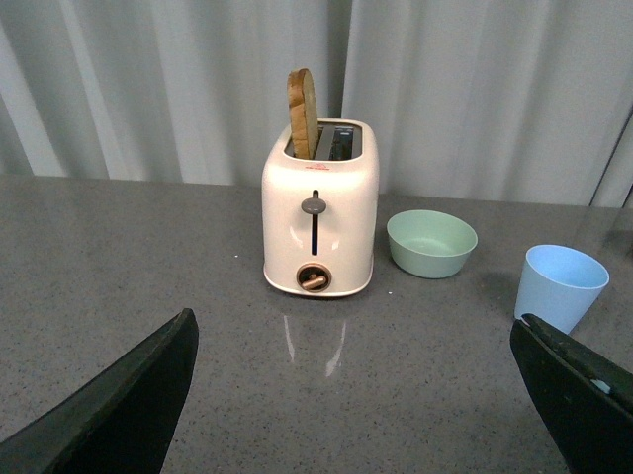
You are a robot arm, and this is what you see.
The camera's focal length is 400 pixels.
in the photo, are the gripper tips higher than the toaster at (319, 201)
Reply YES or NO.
NO.
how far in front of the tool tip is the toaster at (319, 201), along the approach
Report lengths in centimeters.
About 27.4 centimetres along the axis.
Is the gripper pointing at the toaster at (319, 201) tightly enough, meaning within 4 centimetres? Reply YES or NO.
NO
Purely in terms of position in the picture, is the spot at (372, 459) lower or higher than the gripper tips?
The spot at (372, 459) is lower in the picture.
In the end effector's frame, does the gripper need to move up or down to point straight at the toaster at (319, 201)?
Go down.
